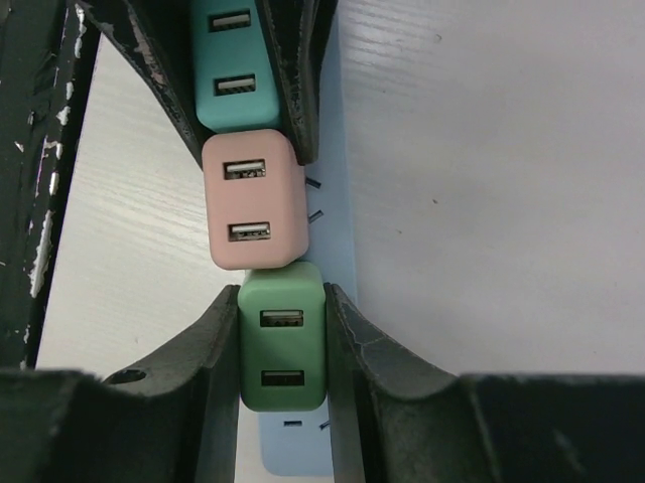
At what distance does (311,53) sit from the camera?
13.8 centimetres

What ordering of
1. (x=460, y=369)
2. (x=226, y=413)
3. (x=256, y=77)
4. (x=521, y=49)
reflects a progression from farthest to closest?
(x=460, y=369) > (x=521, y=49) > (x=256, y=77) > (x=226, y=413)

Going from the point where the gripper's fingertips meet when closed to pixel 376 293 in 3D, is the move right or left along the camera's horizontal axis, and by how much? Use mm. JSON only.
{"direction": "right", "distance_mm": 38}

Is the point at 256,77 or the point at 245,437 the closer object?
the point at 256,77

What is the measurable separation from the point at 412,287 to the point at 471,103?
3.35 inches

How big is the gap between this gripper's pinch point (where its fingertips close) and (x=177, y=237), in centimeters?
8.5

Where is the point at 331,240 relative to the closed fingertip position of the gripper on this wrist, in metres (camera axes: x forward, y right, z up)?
(0.046, 0.017, 0.018)

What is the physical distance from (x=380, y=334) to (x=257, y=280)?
0.043 meters

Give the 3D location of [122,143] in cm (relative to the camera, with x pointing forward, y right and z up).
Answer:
(20.3, -9.7, 4.8)

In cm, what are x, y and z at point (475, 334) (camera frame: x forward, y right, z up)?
(20.7, 7.0, -4.3)

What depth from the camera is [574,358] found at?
207 mm

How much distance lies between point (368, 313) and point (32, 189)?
0.584 feet

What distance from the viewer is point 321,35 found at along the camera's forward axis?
0.139 m

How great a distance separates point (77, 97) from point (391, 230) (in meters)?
0.164

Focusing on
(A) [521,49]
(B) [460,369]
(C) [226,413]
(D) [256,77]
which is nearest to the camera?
(C) [226,413]

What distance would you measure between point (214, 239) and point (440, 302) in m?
0.121

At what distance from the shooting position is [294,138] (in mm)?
131

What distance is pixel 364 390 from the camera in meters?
0.062

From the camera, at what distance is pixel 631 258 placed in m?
0.199

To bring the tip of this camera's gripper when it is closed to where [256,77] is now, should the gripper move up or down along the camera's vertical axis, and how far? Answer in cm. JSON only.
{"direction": "up", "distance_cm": 6.4}

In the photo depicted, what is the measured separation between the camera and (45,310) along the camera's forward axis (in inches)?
8.58

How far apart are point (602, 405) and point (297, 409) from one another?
105mm

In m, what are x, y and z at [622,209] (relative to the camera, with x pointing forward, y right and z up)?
(0.197, 0.128, 0.014)

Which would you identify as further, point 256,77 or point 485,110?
point 485,110

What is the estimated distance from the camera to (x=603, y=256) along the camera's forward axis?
200 millimetres

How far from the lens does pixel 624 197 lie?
19.6cm

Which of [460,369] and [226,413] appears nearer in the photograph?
[226,413]
